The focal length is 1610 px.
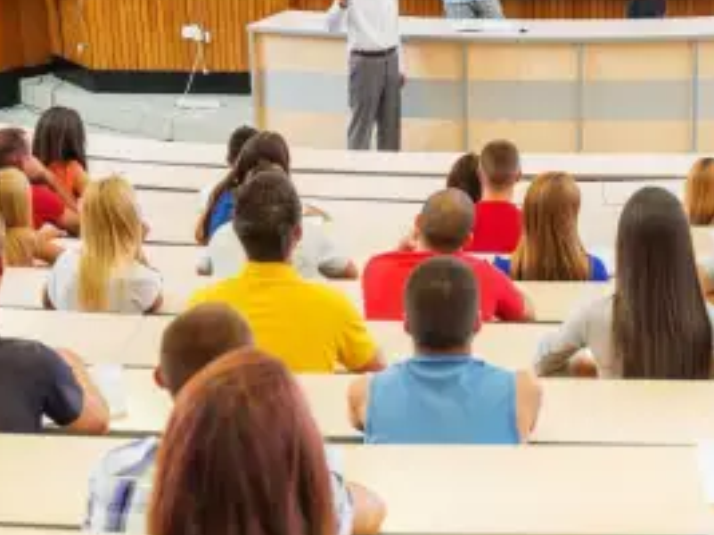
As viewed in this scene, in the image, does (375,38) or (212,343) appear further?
(375,38)

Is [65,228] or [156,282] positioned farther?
[65,228]

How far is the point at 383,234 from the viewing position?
6.08 metres

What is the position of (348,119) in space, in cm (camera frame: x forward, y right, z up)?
(921, -4, 85)

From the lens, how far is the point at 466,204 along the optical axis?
172 inches

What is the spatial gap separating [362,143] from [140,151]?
1320 mm

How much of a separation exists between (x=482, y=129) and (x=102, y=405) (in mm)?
5855

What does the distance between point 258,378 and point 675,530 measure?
3.21ft

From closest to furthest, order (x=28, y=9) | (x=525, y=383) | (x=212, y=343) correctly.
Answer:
(x=212, y=343) < (x=525, y=383) < (x=28, y=9)

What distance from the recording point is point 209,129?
1076 cm

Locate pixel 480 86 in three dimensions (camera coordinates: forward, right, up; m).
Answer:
(9.10, 0.70, 1.02)

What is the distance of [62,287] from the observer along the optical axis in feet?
15.9

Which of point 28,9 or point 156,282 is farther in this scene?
point 28,9

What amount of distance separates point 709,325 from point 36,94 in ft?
28.4

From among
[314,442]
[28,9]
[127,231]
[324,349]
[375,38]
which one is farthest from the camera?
[28,9]

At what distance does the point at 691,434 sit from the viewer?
329 cm

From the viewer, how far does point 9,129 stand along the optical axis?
6.38 m

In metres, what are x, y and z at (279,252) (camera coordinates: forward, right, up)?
(3.98, -0.19, 0.04)

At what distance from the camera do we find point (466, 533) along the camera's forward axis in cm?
275

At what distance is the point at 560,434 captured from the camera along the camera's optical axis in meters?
3.35

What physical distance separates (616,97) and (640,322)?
533 centimetres

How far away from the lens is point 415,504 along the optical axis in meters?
2.84

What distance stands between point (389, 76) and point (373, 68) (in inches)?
4.1
